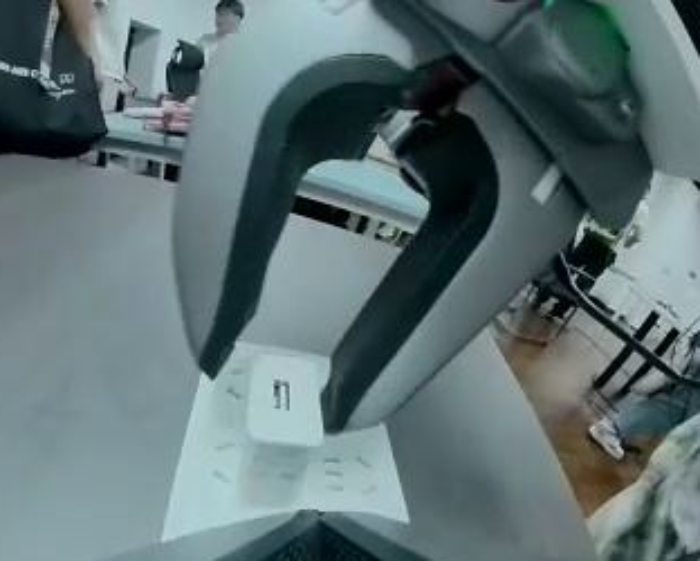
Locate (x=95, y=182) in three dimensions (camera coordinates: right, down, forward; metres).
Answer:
(-0.312, -0.137, 0.360)

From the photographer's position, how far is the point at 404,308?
0.114 metres

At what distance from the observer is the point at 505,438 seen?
0.199 metres

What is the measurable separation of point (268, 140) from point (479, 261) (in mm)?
75

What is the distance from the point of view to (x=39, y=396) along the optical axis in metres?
0.103

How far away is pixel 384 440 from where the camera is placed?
0.161m

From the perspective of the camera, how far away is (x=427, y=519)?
127 millimetres

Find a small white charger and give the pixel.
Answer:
(281,405)

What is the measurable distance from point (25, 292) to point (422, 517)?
0.830 ft

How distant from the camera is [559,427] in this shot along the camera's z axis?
1603 mm

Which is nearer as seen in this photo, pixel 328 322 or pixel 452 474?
pixel 452 474

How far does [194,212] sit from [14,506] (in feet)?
0.384

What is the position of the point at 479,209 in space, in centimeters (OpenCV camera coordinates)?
(4.3, -2.5, 11.4)

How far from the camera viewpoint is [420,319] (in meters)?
0.112

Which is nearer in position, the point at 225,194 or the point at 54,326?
the point at 225,194

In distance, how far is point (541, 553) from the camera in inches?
5.03

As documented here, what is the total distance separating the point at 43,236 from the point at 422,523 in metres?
0.328

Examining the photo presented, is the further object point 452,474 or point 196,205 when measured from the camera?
point 452,474
